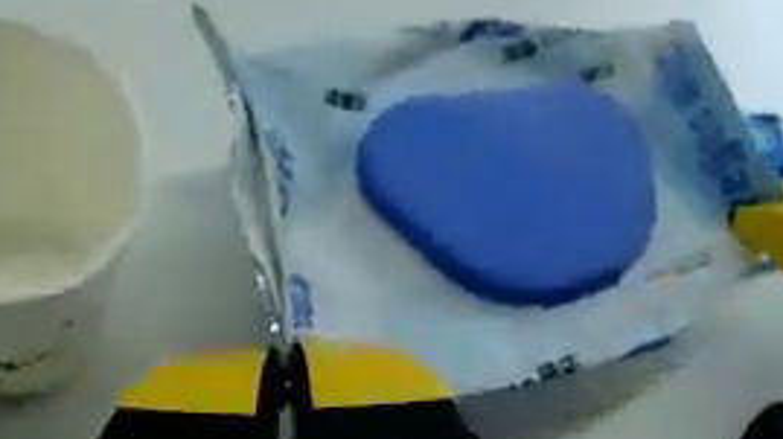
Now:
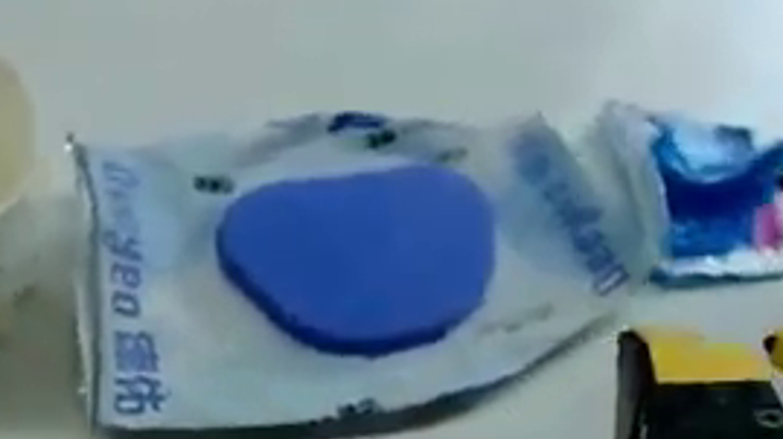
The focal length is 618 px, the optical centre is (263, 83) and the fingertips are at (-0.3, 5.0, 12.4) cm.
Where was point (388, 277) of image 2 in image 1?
[555, 211]
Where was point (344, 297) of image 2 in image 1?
[512, 235]
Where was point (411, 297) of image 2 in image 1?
[581, 235]
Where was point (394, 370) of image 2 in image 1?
[575, 322]
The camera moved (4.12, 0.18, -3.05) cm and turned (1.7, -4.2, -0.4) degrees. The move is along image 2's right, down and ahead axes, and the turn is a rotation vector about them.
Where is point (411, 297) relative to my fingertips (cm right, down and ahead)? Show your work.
In image 1: (581, 235)
Lens distortion: too large to triangulate
Depth ≈ 20.4 cm
Right of the camera ≈ 5.2 cm
Down from the camera ≈ 7.5 cm
Offset = (right, down, depth) − fingertips = (5.2, 7.5, 20.4) − (-0.3, 5.0, 12.4) = (5.5, 2.5, 8.0) cm
Would closing now pinch that exact spot? no
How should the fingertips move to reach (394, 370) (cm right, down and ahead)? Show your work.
In image 1: (575, 322)
Lens distortion: too large to triangulate
Depth ≈ 18.6 cm
Right of the camera ≈ 4.3 cm
Down from the camera ≈ 9.5 cm
Offset = (right, down, depth) − fingertips = (4.3, 9.5, 18.6) − (-0.3, 5.0, 12.4) = (4.6, 4.5, 6.2) cm
Would closing now pinch that exact spot? no
